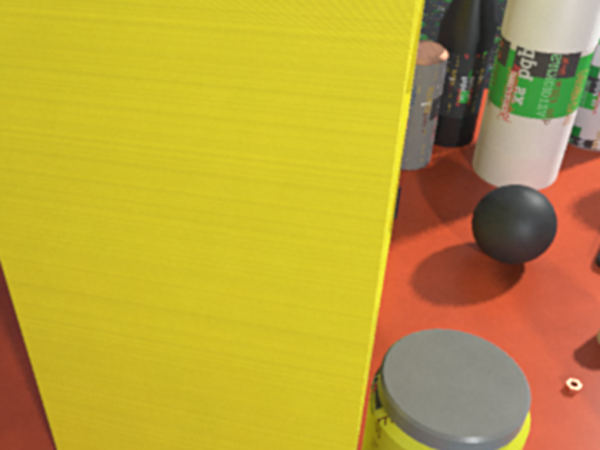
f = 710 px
What is the depth value of the ball @ <515, 225>?
[A] 1.047 m [B] 1.709 m [C] 0.642 m
C
Given the surface at <100, 413> and the surface at <219, 352>, return the one farther from the camera.
[A] the surface at <219, 352> [B] the surface at <100, 413>
B
how much further back is the surface at <467, 92> compared to the surface at <77, 277>
[A] 0.458 m [B] 0.158 m [C] 0.269 m [D] 0.093 m
A
